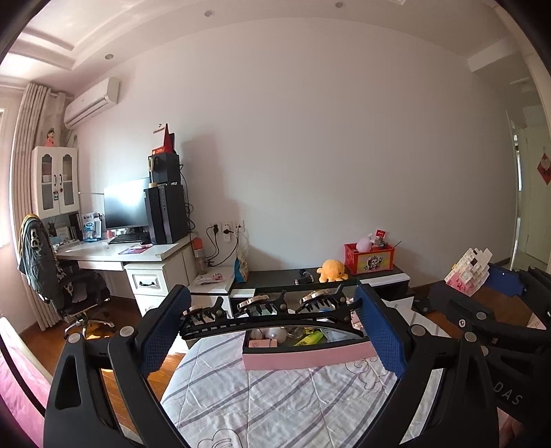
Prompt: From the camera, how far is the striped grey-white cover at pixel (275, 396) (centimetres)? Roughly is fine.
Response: 26 centimetres

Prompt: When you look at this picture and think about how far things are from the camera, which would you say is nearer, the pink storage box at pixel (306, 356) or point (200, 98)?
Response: the pink storage box at pixel (306, 356)

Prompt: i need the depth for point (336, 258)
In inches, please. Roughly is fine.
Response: 60 inches

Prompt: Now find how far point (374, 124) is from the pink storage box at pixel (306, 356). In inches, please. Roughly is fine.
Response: 64 inches

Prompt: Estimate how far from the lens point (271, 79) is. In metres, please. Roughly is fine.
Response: 1.33 metres

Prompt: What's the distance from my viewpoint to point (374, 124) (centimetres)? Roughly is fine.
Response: 136 centimetres

